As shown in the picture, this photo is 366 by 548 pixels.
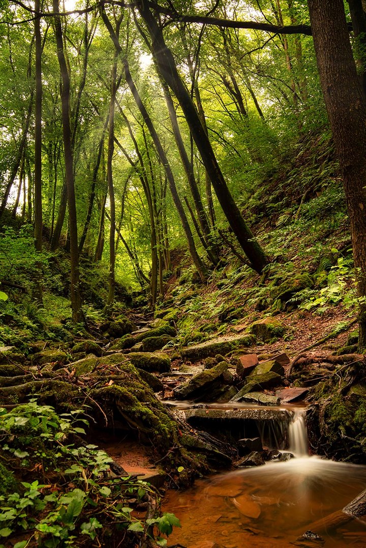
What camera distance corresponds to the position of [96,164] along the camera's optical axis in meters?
22.7

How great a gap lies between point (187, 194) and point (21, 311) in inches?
516

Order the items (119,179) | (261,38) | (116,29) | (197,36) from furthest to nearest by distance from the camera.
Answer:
(119,179) → (261,38) → (116,29) → (197,36)

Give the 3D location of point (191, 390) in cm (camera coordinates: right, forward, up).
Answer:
(17, 644, -220)

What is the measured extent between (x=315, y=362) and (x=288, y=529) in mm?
3699

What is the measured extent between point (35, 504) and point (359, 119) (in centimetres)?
627

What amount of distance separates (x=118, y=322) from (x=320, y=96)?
37.7 feet

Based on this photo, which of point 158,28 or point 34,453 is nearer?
point 34,453

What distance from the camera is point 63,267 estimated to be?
20.2 metres

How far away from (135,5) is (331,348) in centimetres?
1181

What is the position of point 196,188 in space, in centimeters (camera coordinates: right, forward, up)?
(66, 1622, 406)

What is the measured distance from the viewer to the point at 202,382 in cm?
648

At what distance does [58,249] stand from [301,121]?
53.8 feet

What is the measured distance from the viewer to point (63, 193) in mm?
19984

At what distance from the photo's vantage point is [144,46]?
1509cm

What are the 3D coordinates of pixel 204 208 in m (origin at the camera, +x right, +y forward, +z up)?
(1.10, 17.91, 3.44)

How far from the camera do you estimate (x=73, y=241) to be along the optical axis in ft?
41.0

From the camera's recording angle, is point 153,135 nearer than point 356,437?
No

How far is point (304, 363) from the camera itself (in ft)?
21.2

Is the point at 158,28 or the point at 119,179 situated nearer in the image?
the point at 158,28

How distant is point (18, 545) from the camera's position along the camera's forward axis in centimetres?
175

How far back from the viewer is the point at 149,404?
4.19 m

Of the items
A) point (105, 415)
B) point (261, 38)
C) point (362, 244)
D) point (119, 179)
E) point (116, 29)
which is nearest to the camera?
point (105, 415)
